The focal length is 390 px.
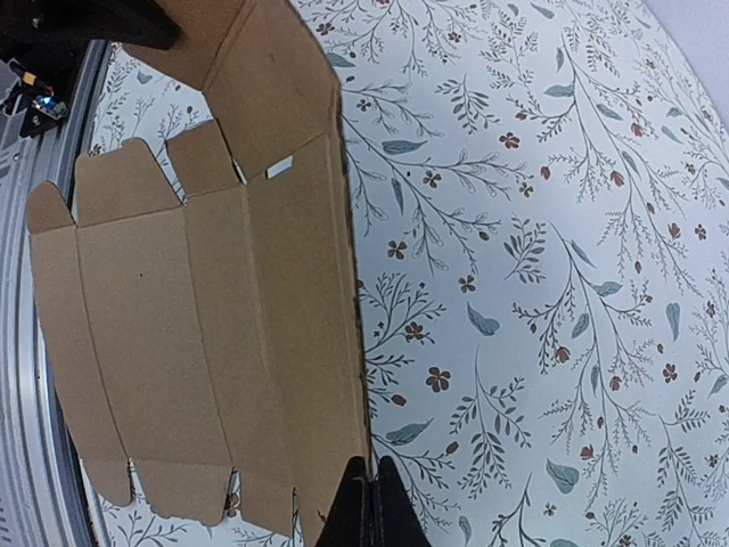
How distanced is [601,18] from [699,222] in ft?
0.896

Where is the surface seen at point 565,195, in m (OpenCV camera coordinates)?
(0.161, -0.061, 0.282)

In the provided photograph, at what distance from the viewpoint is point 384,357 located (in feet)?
0.829

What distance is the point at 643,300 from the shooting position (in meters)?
0.259

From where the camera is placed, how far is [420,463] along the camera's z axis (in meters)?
0.234

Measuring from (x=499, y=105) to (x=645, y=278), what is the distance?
0.633 ft

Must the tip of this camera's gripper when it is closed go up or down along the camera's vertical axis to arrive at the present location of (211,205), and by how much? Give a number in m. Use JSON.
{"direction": "up", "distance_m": 0.089}

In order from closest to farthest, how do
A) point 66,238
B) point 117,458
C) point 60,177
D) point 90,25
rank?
point 90,25, point 66,238, point 117,458, point 60,177

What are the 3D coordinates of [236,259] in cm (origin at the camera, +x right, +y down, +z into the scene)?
(-7.1, -0.6, 20.5)

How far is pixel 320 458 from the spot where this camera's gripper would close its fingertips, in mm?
78

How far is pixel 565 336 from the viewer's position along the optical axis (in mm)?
254

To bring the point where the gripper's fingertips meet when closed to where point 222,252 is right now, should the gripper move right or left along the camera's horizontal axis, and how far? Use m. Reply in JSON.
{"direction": "left", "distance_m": 0.081}

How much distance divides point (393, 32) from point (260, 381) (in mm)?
328

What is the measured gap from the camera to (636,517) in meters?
0.214

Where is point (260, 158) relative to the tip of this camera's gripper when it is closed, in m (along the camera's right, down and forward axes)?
(-0.049, -0.104, 0.075)

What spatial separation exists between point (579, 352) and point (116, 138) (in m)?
0.437

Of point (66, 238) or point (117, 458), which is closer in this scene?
point (66, 238)

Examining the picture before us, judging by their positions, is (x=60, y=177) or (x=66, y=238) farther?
(x=60, y=177)

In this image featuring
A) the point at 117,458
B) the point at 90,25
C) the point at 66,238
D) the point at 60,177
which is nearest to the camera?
the point at 90,25

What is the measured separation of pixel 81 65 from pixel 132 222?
313mm

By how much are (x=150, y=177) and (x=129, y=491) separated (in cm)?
22.8

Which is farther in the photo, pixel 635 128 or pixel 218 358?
pixel 635 128

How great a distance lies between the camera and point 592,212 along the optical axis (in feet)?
0.912

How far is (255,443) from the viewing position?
21.7cm

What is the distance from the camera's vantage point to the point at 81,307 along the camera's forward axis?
0.208 meters

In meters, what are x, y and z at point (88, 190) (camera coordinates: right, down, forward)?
(-0.173, -0.050, 0.196)

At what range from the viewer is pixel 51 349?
0.696 feet
